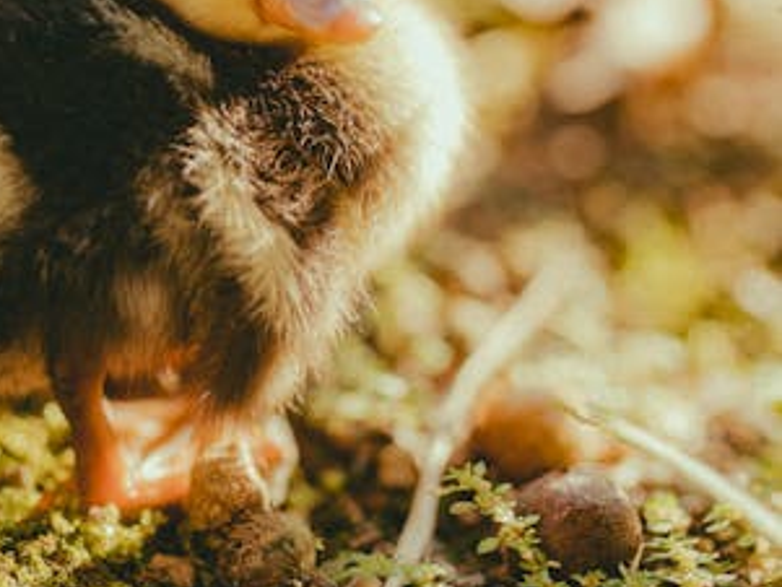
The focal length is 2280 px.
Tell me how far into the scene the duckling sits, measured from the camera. approx. 32.8 cm
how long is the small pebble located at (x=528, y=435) approx. 2.0 cm
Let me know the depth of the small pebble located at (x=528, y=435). approx. 35.0 cm
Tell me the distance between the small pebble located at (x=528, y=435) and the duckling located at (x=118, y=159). approx. 7.9 cm
